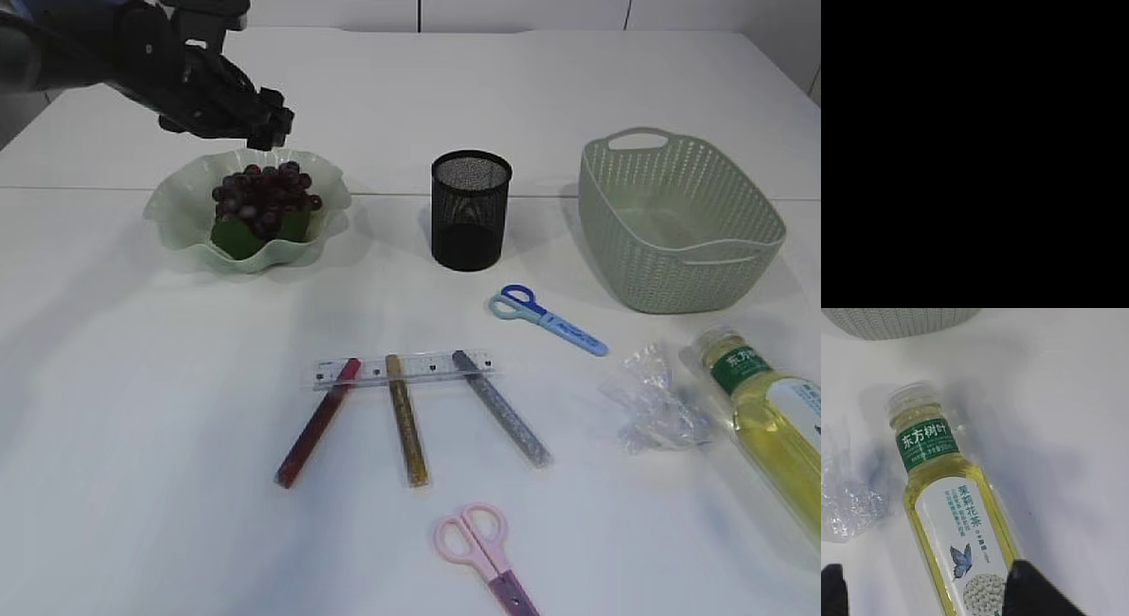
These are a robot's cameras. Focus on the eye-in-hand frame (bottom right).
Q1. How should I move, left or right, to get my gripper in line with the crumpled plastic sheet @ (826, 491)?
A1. left

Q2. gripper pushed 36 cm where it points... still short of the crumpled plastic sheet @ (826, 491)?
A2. no

